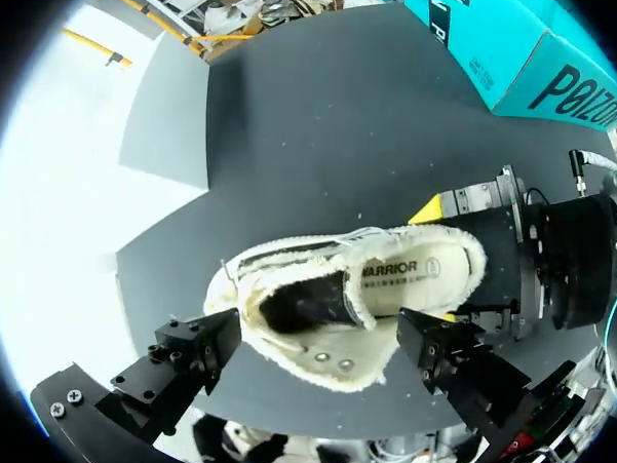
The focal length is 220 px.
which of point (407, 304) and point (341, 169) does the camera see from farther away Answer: point (341, 169)
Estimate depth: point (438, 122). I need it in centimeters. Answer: 18.3 cm
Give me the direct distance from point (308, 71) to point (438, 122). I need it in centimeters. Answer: 18.1 cm
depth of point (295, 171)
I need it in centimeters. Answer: 23.1 cm
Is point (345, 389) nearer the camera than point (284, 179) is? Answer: yep
